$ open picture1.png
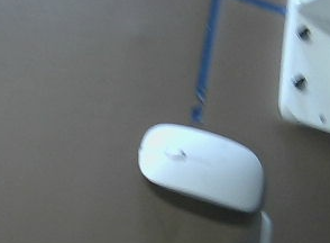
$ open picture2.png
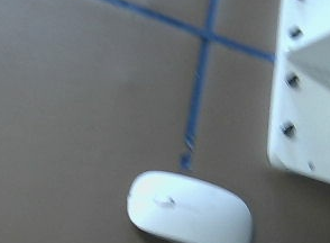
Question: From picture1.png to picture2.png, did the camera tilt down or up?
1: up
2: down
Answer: 1

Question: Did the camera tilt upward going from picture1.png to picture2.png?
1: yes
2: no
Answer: 1

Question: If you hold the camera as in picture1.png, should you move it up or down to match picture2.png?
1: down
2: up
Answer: 2

